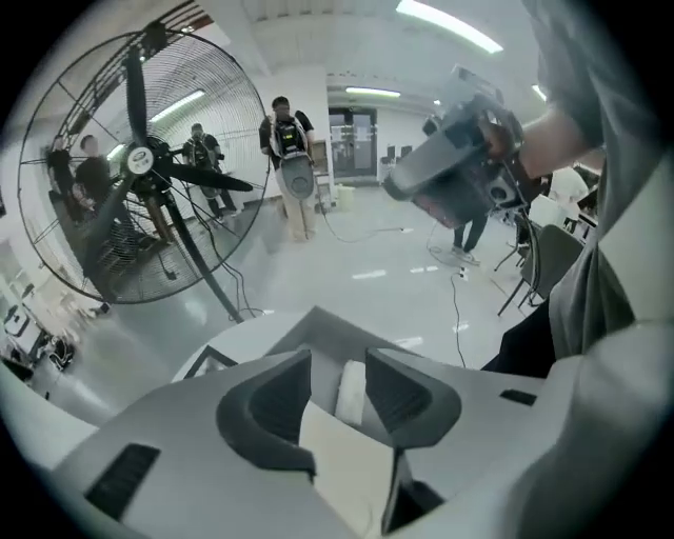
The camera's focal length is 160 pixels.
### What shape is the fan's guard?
The fan's guard is round.

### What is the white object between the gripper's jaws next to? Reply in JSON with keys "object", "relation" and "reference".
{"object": "white object", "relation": "between", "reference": "gripper's black jaws"}

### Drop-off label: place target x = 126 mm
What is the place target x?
126 mm

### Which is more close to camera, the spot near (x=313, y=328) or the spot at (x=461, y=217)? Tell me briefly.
The spot at (x=461, y=217), by the look of it.

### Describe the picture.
A fisheye view from a gripper shows a bright room with a large black fan on the left, several people standing around, and someone's arm holding up a grey and black device on the right.

